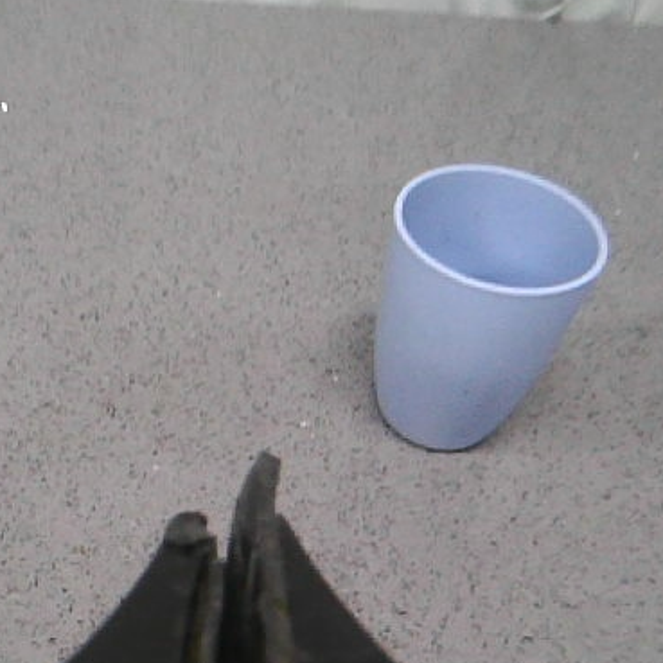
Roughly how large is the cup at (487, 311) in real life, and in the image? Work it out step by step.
True size ≈ 11.7 cm
Edge pixels: (467, 446), (509, 169)
Apparent size = √((509 - 467)² + (446 - 169)²) = 280 px
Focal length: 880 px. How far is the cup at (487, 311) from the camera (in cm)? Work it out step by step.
Depth = focal length × true size / apparent size = 880 × 11.7 / 280 = 36.8 cm
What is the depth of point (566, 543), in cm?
36.0
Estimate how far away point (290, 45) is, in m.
0.65
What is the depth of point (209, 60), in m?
0.63
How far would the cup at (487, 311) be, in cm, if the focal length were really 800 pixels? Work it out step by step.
Depth = focal length × true size / apparent size = 800 × 11.7 / 280 = 33.4 cm
